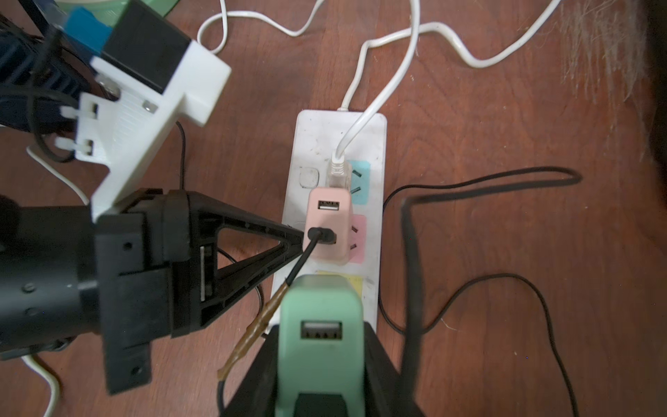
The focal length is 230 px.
> Quick one: the mint-green adapter located at <319, 299> or the point at <77, 390>, which is farther out from the camera?
the point at <77, 390>
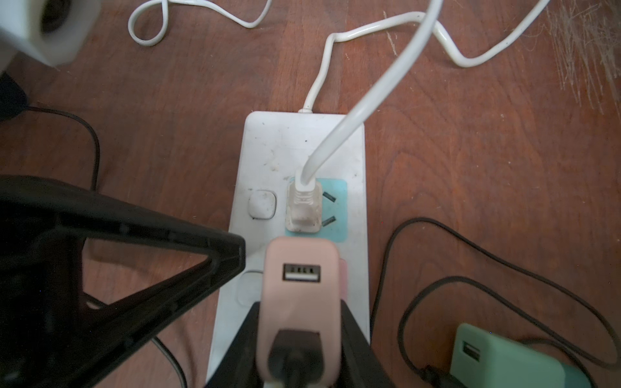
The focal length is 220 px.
> Quick one: the pink USB adapter located at <296, 285> or the mint adapter located at <497, 359>, which is farther out from the camera?
the mint adapter
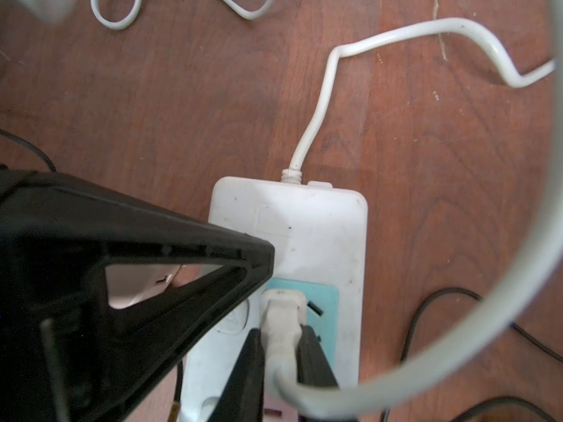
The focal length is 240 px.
> Quick one: the point at <225, 200> or the point at <248, 98>, which is farther out from the camera?
the point at <248, 98>
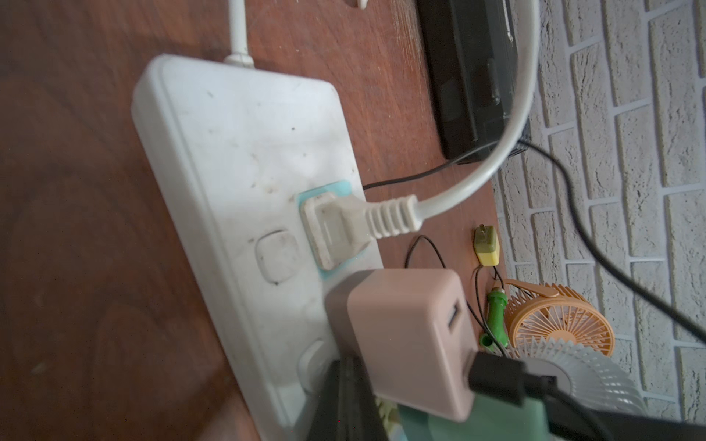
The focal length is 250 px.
> Quick one: the white plug located at <336, 229> or the point at <511, 237>, which is farther out from the camera?
the point at <511, 237>
